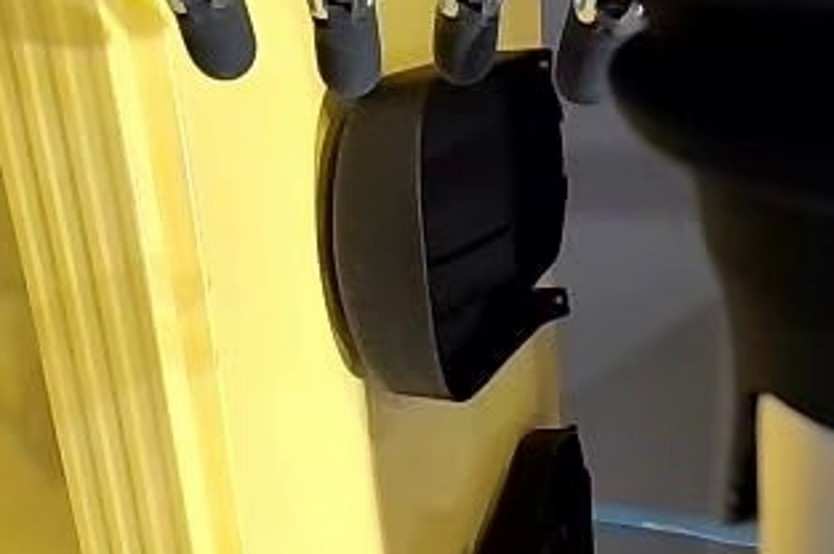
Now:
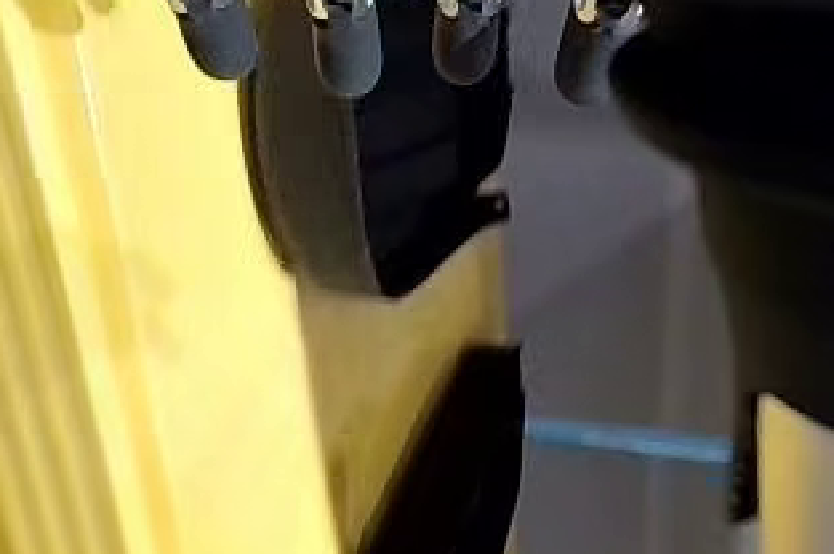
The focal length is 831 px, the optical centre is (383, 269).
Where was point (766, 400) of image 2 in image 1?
on the gripper
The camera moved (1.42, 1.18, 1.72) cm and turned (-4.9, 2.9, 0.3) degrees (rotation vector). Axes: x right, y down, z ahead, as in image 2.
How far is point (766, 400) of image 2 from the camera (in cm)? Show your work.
In image 1: it moves with the camera, so can't triangulate
Depth by eye ≈ 6.6 cm
